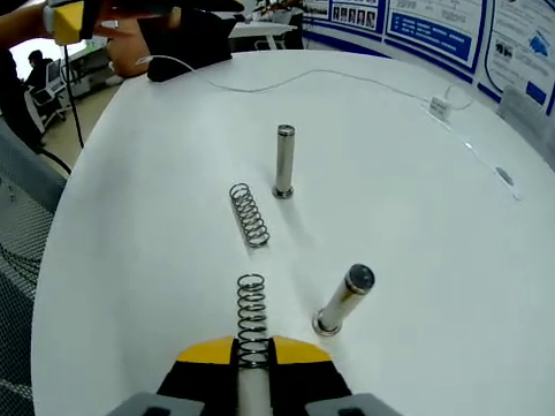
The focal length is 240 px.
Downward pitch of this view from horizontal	47°
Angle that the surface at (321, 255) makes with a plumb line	90°
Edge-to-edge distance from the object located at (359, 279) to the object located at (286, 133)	9.7 cm
